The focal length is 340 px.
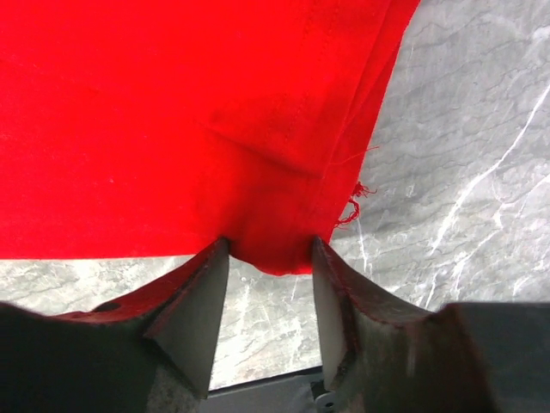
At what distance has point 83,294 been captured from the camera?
15.9cm

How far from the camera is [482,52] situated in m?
0.119

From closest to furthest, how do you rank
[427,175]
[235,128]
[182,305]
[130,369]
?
[130,369]
[182,305]
[235,128]
[427,175]

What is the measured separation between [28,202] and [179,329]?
9.3cm

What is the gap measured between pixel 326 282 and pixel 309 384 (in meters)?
0.162

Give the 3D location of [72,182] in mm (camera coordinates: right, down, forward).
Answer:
(-79, -8, 126)

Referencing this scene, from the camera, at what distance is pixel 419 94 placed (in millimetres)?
125

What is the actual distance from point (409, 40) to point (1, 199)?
0.158m

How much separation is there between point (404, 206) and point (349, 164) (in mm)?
38

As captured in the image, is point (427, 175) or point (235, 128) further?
point (427, 175)

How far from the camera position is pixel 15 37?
0.098 m

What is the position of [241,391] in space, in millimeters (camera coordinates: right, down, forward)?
(-27, 122, 220)

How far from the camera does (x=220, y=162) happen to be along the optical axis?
0.130m

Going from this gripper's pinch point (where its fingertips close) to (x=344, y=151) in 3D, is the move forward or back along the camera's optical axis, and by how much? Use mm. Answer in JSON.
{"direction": "back", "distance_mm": 18}

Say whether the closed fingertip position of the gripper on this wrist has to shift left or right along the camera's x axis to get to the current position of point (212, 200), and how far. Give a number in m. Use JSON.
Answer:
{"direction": "left", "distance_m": 0.023}

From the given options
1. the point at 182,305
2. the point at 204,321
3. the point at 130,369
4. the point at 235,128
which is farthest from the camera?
the point at 235,128

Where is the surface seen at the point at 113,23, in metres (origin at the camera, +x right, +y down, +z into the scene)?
(-0.050, -0.054, 0.100)

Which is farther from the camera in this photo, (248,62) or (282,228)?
(282,228)

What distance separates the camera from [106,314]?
6.7 centimetres

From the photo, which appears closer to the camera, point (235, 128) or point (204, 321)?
point (204, 321)

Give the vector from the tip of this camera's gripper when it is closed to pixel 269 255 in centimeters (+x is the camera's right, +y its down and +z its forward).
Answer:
(0.0, 0.5, 0.4)

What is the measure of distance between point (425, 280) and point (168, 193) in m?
0.140

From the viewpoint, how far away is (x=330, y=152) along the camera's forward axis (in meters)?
0.130

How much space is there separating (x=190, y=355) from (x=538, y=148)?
0.522ft

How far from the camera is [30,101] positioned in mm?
109

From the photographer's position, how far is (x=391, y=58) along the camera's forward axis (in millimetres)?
113

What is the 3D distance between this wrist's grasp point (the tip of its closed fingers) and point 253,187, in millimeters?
29
